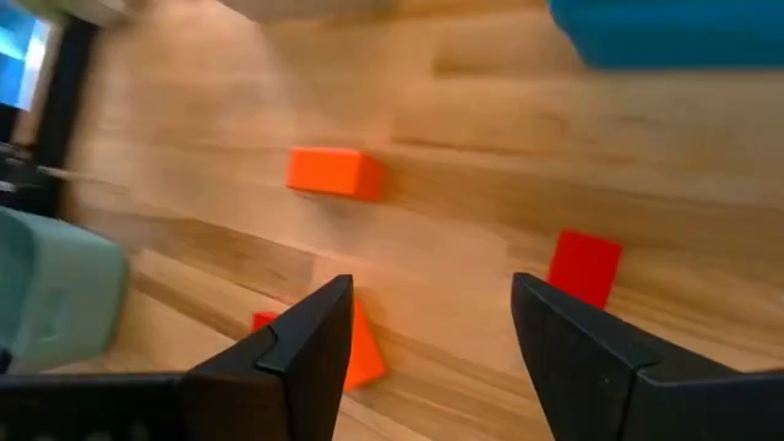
1. To pick up the orange block at (341, 172), how wide is it across?
3.0 cm.
